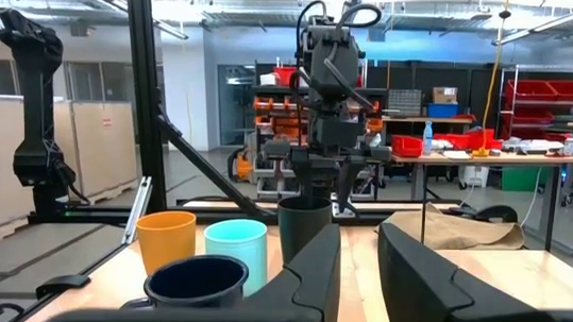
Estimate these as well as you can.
> Quick sanity check: is the cup at (156, 241) closer than 90 cm to the end effector tips? (Y/N)
Y
> Distance of the mug at (197, 283) from the gripper fingertips in cm?
33.6
